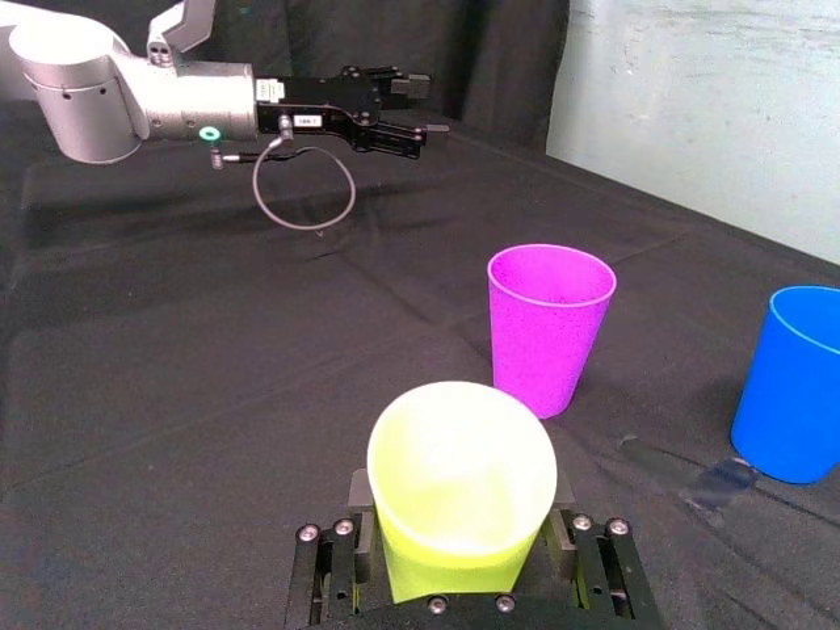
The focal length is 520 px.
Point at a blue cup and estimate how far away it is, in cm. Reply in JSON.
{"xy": [785, 427], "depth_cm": 23.6}
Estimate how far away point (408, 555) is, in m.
0.150
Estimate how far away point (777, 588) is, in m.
0.209
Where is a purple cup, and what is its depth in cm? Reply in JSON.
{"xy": [549, 289], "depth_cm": 29.0}
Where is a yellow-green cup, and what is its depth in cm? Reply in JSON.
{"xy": [462, 465], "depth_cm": 18.1}
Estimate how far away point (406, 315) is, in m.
0.372
